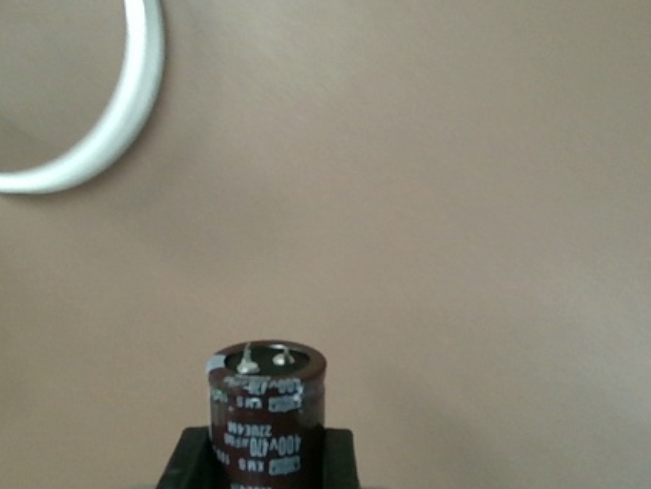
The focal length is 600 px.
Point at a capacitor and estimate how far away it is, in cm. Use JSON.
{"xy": [263, 437], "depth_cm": 14.2}
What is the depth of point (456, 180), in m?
0.30
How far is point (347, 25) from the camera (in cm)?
30.2
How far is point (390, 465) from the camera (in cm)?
32.3
